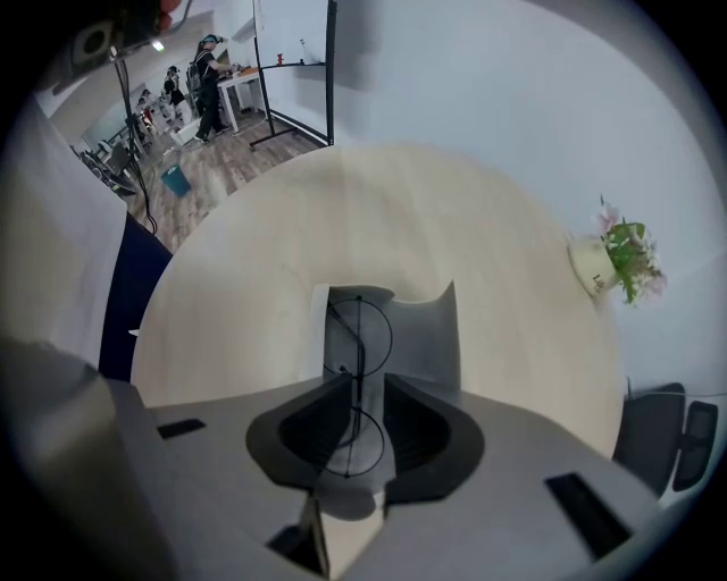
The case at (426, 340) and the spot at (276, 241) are 0.164 meters apart.
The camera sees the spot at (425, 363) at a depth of 0.127 meters.
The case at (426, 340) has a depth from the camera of 0.133 meters.
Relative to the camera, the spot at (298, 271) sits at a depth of 0.143 meters.
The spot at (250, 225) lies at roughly 0.155 meters from the camera.
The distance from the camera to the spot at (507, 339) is 0.142 meters.
